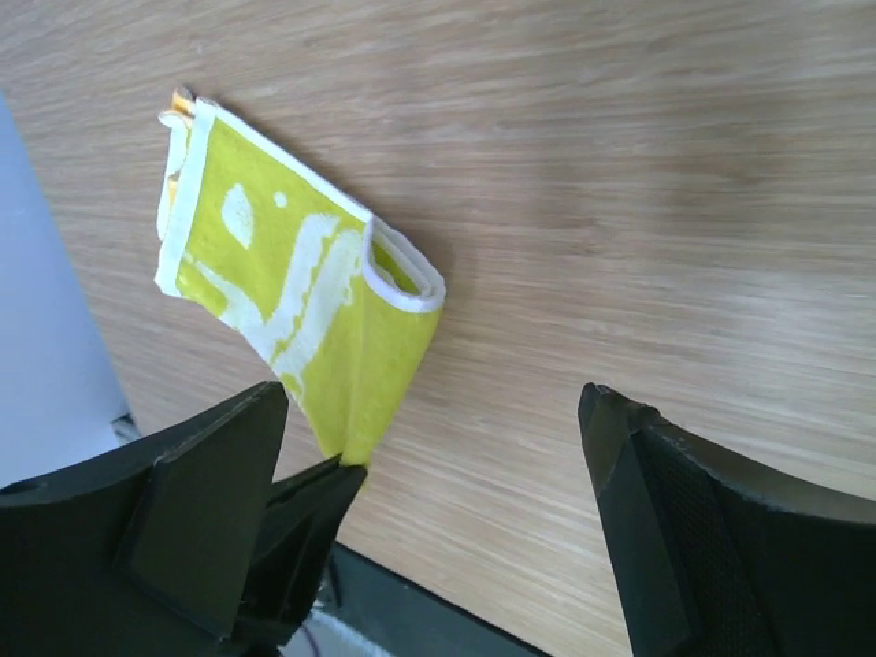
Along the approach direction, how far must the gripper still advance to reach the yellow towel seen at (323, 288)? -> The yellow towel seen at (323, 288): 13 cm.
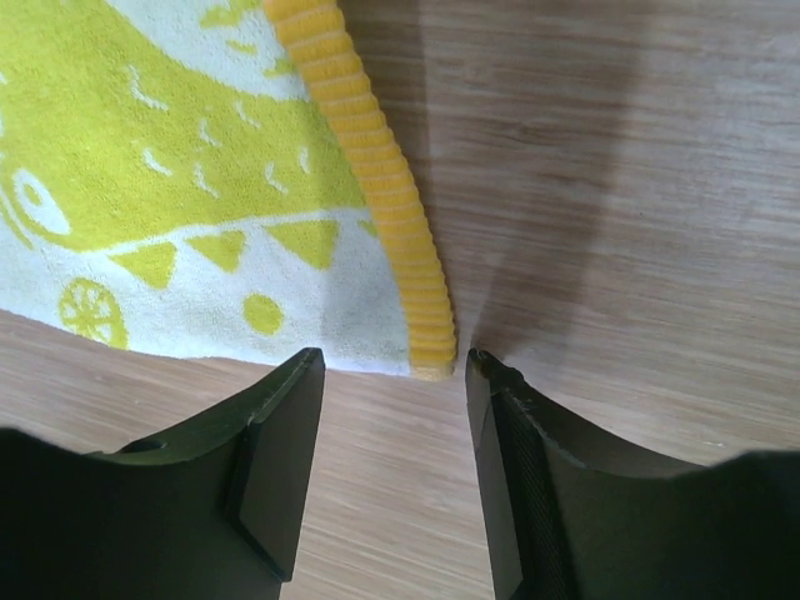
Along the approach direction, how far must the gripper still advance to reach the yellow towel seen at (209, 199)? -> The yellow towel seen at (209, 199): 3 cm.
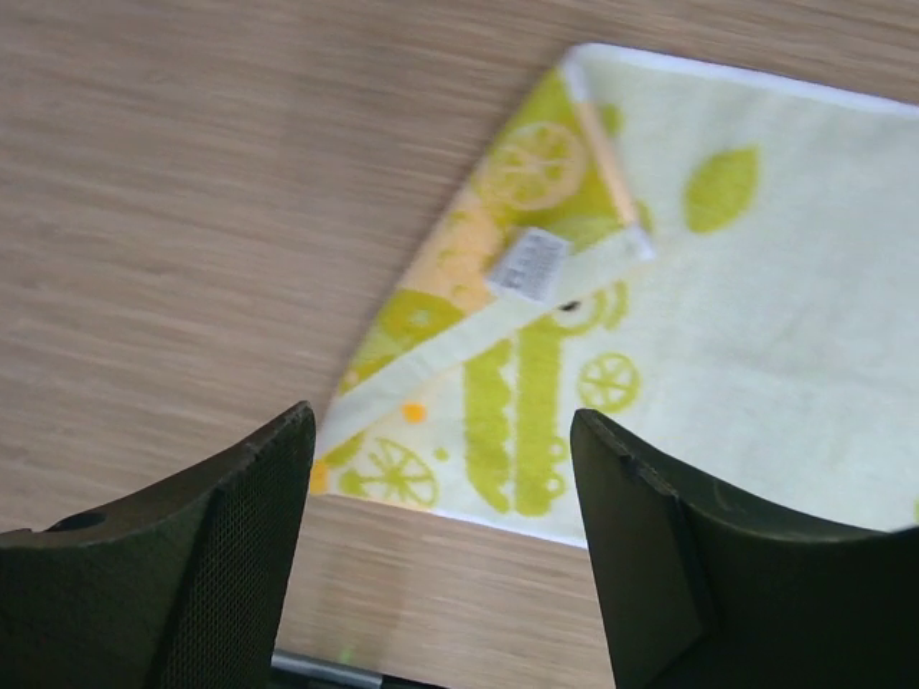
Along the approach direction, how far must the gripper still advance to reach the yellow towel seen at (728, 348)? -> The yellow towel seen at (728, 348): 9 cm.
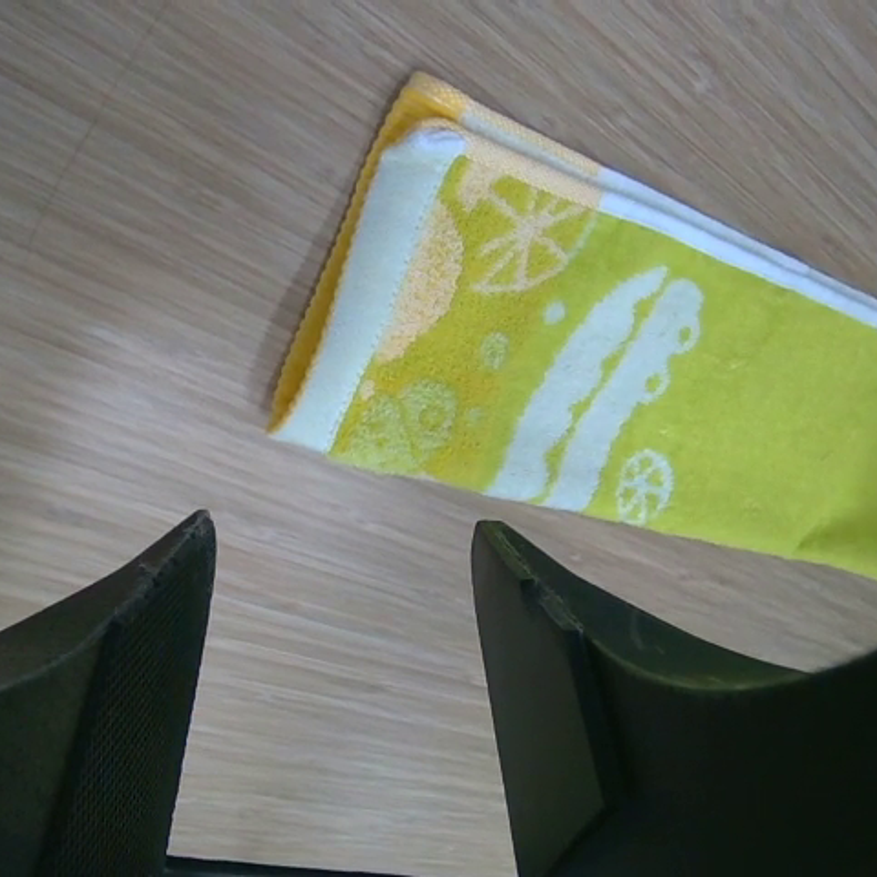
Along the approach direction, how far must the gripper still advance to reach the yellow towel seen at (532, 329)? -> The yellow towel seen at (532, 329): 11 cm.
